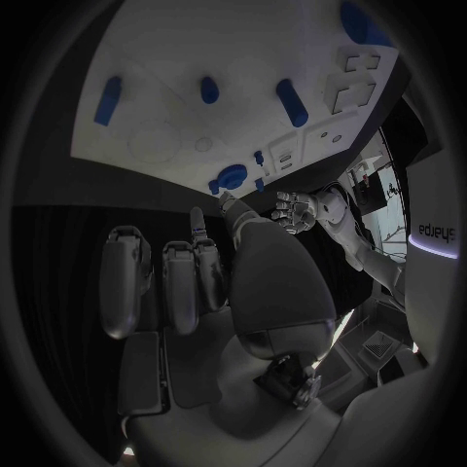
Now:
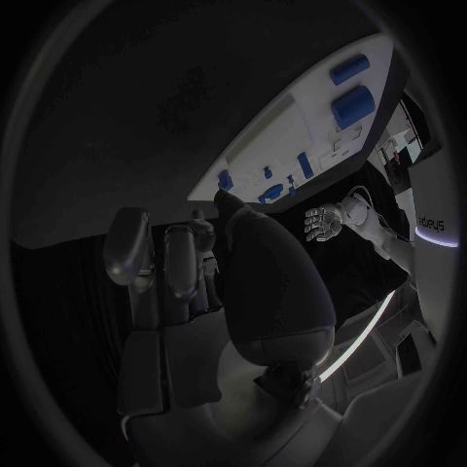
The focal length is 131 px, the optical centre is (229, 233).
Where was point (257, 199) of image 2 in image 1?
[208, 187]
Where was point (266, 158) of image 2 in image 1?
[212, 51]
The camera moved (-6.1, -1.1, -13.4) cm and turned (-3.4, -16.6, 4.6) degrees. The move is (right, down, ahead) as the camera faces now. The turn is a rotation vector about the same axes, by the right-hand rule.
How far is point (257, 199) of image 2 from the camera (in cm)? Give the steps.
In image 1: (208, 187)
Lens distortion: too large to triangulate
Estimated depth ~ 41.0 cm
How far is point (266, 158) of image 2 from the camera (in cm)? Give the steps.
In image 1: (212, 51)
Lens distortion: too large to triangulate
Estimated depth ~ 18.6 cm
